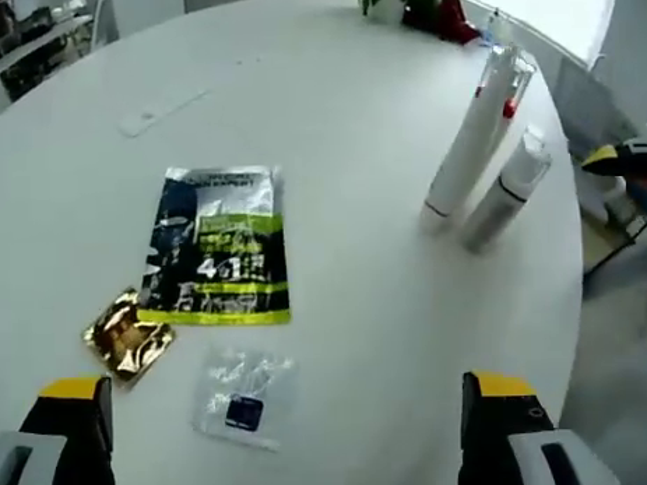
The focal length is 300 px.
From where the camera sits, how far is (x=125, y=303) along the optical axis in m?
0.193

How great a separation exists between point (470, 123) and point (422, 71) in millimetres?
442

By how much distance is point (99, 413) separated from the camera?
0.060 m

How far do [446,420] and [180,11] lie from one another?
321.8 cm

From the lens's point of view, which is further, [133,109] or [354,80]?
[354,80]

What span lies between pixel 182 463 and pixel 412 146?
0.393 metres

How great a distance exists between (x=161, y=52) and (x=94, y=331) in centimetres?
60.7

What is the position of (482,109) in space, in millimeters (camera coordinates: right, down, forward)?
(104, -83, 155)

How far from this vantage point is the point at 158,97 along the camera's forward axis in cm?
36.3

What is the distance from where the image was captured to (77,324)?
0.571 ft

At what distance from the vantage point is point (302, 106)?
36.5 cm

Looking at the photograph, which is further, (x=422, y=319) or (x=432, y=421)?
(x=422, y=319)

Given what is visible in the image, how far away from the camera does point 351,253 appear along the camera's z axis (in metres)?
0.247

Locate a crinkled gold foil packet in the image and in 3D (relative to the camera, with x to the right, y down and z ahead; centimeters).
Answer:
[127, 334], at (-14.5, 7.1, 18.0)

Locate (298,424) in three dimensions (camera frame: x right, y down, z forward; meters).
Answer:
(-0.013, 0.119, 0.168)

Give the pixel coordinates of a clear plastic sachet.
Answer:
(242, 397)

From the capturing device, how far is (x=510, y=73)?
0.434 feet

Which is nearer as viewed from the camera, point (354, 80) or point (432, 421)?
point (432, 421)

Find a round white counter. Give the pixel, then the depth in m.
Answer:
(364, 146), 0.331 m

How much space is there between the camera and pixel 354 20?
71.3 centimetres
